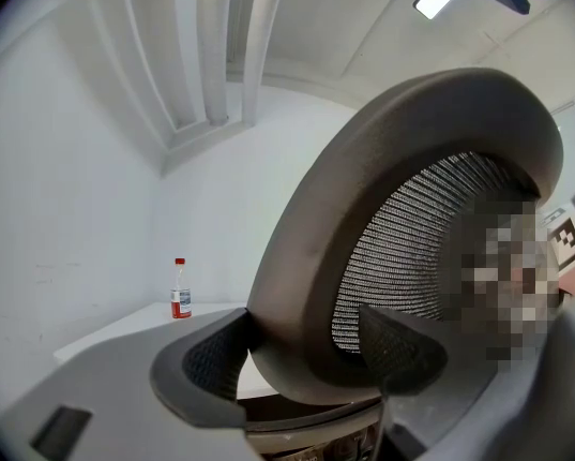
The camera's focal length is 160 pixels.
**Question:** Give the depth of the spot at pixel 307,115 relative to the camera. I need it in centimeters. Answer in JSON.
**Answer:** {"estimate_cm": 114.9}

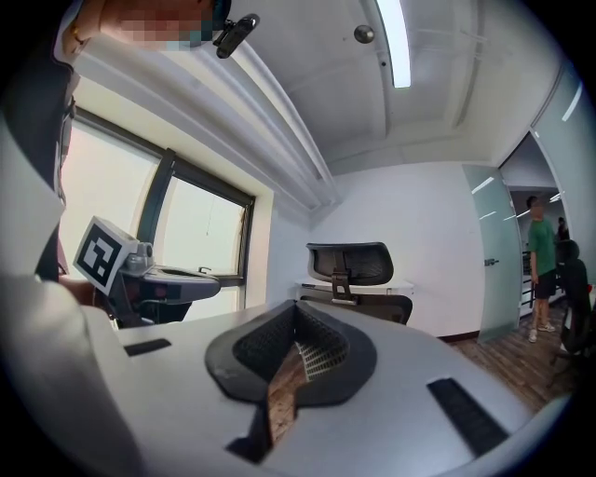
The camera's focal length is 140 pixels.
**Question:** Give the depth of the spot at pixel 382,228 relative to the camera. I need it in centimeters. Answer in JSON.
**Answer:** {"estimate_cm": 176.2}

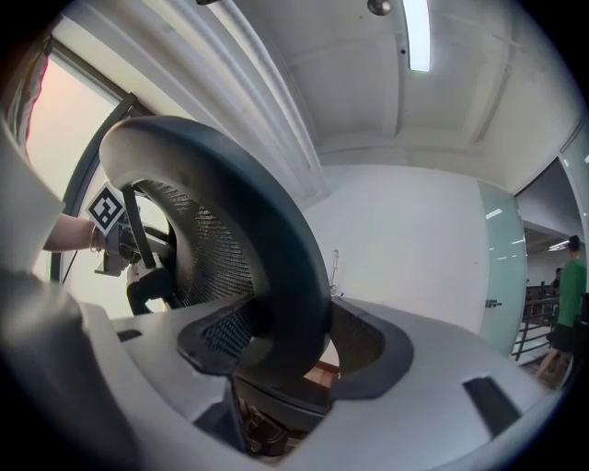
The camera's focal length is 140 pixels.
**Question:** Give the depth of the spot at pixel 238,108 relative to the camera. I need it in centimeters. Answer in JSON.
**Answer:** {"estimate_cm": 75.0}

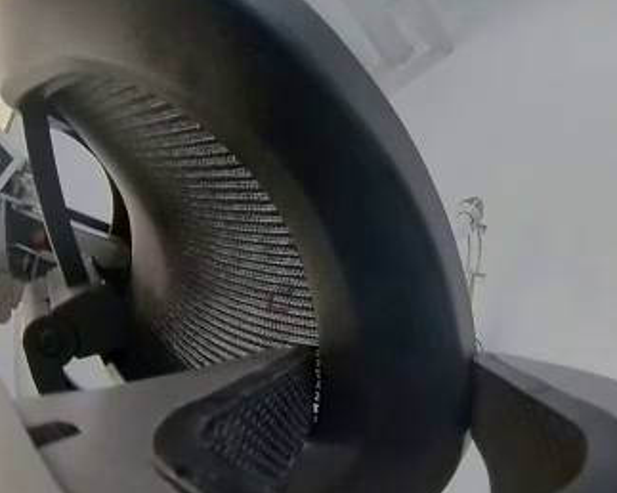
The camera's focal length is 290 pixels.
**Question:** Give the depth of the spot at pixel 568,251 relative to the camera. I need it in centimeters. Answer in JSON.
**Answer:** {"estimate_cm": 56.5}

